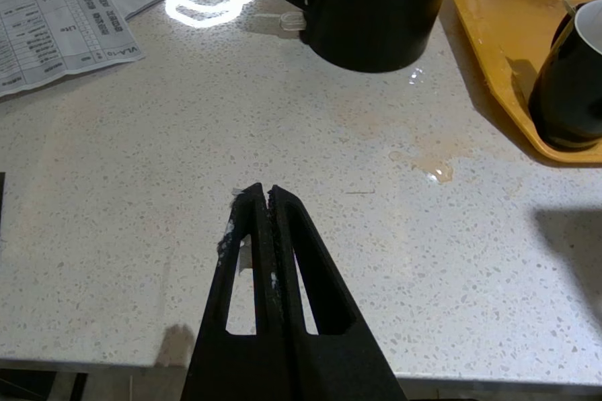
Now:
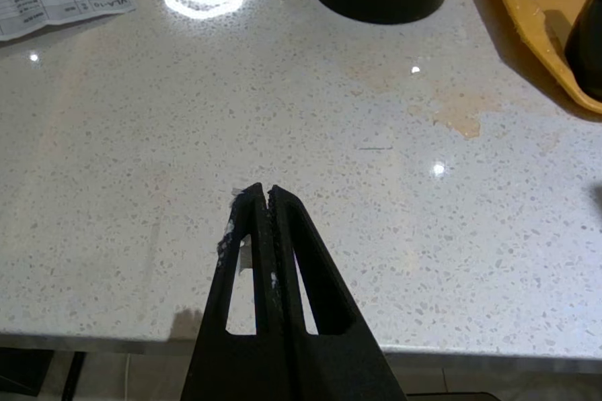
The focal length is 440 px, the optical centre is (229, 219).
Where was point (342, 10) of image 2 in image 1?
[332, 58]
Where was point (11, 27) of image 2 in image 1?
[34, 76]
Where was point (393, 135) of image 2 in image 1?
[376, 180]
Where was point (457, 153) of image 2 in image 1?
[431, 197]
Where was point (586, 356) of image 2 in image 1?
[534, 380]
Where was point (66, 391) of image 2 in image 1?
[73, 396]
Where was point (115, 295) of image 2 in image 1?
[133, 327]
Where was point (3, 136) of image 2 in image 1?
[30, 181]
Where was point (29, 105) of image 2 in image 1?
[52, 151]
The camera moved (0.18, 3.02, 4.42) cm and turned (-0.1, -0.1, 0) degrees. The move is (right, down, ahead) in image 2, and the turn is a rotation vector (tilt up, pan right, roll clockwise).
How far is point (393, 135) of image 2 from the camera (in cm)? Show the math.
Same point in image 1: (376, 180)
Lens distortion: small
Without the rotation = (376, 180) rotated by (0.1, 0.1, 0) degrees = (377, 179)
Shift in y = 179 - 135 = 44 px
Pixels from centre = 179 - 219 = -40 px
Depth = (focal length * move down - pixels from centre * move ahead) / shift = (440 * 3.02 - (-40) * 4.42) / 44 = (1328.8 - (-176.8)) / 44 = 1505.6 / 44 = 34.2 cm
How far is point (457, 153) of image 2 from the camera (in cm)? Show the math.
Same point in image 1: (431, 197)
Lens distortion: small
Without the rotation = (431, 197) rotated by (0.1, 0.1, 0) degrees = (432, 196)
Shift in y = 196 - 153 = 43 px
Pixels from centre = 196 - 219 = -23 px
Depth = (focal length * move down - pixels from centre * move ahead) / shift = (440 * 3.02 - (-23) * 4.42) / 43 = (1328.8 - (-101.66)) / 43 = 1430.46 / 43 = 33.3 cm
